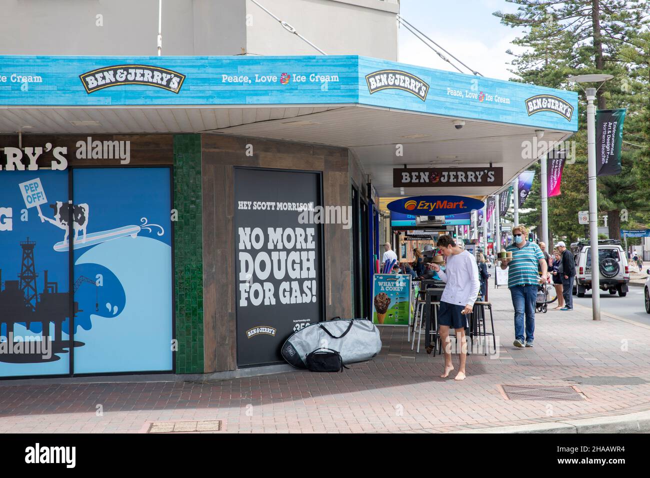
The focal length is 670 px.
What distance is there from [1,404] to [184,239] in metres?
2.77

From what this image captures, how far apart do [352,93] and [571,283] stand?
12961 mm

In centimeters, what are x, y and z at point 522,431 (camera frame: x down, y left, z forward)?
(165, -169, 577)

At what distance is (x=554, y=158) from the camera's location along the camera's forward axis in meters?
23.1

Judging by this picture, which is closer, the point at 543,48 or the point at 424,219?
the point at 424,219

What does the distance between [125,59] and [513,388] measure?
561 cm

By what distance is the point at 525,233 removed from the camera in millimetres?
11250

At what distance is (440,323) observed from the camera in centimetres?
859

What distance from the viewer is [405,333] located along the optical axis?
523 inches

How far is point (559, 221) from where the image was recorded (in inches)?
2188

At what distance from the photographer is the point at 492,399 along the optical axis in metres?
7.14

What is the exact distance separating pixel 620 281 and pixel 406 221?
27.6 feet

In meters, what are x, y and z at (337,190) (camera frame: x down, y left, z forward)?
(-0.71, -0.18, 9.76)

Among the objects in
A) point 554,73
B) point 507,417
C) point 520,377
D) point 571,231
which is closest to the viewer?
point 507,417

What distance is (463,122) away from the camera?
852 cm

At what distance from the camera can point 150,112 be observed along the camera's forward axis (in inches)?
294

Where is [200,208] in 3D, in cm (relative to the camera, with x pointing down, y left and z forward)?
(-39, 158, 855)

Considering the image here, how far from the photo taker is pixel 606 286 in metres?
24.0

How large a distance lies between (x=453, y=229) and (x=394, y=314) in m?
13.6

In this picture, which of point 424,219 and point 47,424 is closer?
point 47,424

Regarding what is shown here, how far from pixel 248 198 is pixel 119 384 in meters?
2.87

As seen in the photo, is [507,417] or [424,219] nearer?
[507,417]

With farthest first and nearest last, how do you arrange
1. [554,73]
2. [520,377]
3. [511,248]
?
[554,73] → [511,248] → [520,377]
